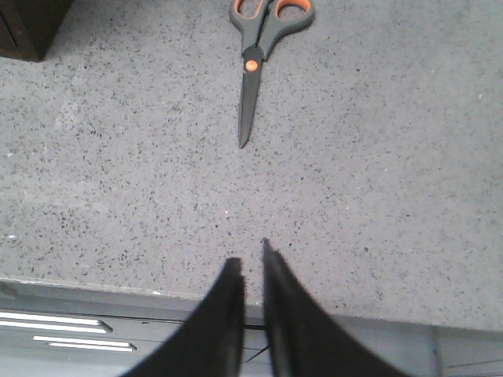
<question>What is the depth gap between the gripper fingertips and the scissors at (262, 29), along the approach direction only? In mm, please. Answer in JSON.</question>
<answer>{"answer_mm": 288}</answer>
